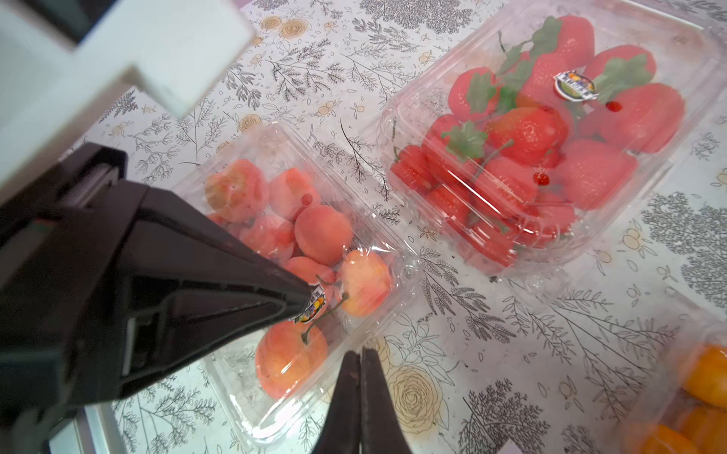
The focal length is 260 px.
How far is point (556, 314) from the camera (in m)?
0.186
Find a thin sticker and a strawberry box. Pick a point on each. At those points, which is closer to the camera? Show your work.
Thin sticker: at (574, 86), depth ≈ 14.8 cm
Strawberry box: at (531, 136), depth ≈ 17.0 cm
Compare the depths: 14.8 < 17.0
Answer: thin sticker
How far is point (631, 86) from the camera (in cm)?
17.0
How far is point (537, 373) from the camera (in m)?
0.174
